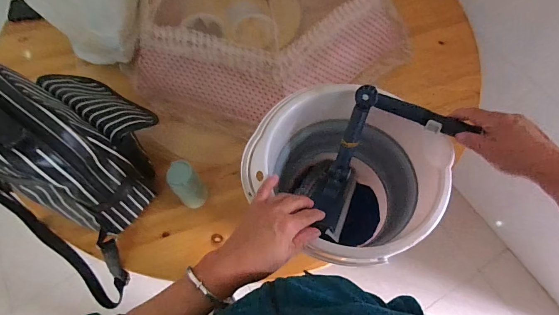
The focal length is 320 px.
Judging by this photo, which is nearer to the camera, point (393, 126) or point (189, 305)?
point (189, 305)

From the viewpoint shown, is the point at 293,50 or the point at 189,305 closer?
the point at 189,305

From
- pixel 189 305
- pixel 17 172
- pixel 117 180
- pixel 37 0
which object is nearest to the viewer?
pixel 189 305

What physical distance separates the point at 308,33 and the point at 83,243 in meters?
0.649

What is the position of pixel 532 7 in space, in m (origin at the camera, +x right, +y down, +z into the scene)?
(0.746, -0.441, 0.958)

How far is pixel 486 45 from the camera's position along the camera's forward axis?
1.130m

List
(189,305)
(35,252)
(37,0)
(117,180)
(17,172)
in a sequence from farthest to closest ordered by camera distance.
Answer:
(35,252) → (37,0) → (117,180) → (17,172) → (189,305)

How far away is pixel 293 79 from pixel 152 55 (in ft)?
1.050

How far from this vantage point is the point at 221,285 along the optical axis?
33.8cm

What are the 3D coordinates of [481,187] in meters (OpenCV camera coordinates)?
(0.867, 0.127, 1.390)

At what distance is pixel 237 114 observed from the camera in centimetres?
74.6

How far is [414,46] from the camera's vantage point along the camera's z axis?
2.851 ft

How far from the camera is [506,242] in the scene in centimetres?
132.0

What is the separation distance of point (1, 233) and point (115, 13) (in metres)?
1.135

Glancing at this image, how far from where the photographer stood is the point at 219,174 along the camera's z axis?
0.738 m

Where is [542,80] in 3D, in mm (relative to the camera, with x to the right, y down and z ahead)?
(819, -238, 1011)

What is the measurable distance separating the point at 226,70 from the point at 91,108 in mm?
275

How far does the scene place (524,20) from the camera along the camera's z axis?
3.218 feet

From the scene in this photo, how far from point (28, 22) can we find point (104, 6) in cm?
45.4

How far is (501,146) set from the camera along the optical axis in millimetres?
384

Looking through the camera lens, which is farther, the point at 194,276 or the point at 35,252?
the point at 35,252

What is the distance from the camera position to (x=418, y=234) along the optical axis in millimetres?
418

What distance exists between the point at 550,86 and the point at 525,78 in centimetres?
7.2
